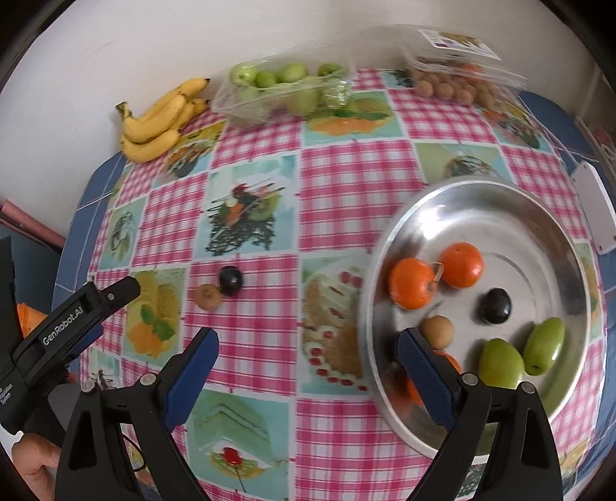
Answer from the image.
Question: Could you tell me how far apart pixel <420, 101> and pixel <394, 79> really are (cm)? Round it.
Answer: Best guess: 7 centimetres.

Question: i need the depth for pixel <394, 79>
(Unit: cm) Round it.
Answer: Somewhere near 26 centimetres.

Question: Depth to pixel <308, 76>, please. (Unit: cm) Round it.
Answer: Close to 27 centimetres.

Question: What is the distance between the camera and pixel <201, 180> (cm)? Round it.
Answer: Pixel <201, 180> sits about 28 centimetres away.

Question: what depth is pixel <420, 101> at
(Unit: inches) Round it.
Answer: It's 9 inches away.

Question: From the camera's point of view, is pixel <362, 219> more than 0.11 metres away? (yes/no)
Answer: Yes

